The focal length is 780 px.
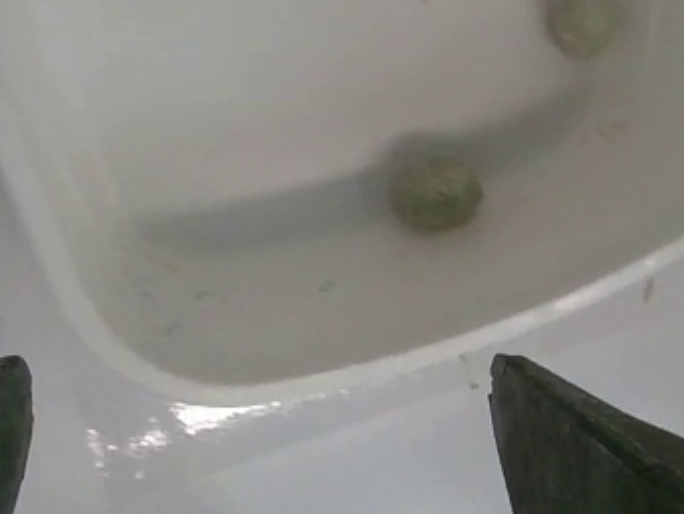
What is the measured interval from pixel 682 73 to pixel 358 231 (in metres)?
0.15

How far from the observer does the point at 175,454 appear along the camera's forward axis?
330 mm

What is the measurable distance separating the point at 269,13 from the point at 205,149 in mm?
57

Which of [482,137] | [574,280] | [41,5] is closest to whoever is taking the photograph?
[41,5]

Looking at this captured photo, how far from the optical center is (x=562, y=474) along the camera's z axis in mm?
116

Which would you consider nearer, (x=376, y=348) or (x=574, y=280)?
(x=376, y=348)

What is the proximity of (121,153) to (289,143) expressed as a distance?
67mm

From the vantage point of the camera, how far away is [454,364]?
0.37m

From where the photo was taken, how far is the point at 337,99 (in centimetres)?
31.7

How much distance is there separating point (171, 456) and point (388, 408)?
0.334 feet

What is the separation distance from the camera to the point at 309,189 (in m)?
0.32

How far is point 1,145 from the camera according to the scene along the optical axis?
0.667ft

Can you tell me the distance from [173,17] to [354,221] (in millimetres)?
110

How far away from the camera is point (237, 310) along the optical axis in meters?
0.30

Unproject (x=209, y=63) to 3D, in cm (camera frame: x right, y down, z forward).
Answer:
(-5.0, -7.3, 29.5)

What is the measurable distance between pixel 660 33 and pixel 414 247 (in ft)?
0.44

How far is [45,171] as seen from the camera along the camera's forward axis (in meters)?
0.22

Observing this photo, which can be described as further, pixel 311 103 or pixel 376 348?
pixel 311 103

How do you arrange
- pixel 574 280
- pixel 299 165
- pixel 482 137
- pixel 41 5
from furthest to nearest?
pixel 482 137, pixel 299 165, pixel 574 280, pixel 41 5

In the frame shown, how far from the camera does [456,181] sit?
0.32m

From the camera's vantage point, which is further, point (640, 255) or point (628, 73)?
point (628, 73)

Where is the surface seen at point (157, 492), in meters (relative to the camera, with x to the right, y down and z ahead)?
(-0.080, 0.103, 0.331)

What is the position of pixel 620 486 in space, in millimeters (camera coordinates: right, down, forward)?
(34, 28, 98)
